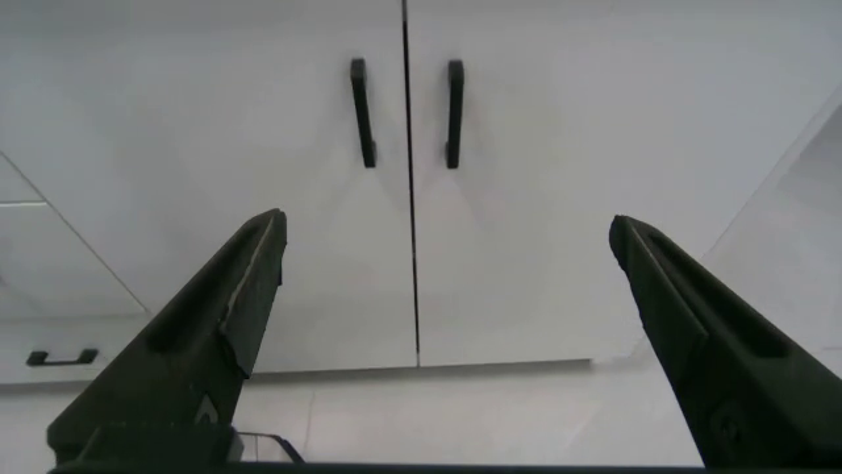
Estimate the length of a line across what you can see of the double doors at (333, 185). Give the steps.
True size ≈ 73.2 cm
Opposite edges: (36, 185), (757, 185)
Size in the image = 757 - 36 = 721 px
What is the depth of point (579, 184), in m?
0.434
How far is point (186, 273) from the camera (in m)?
0.539
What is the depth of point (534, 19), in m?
0.319
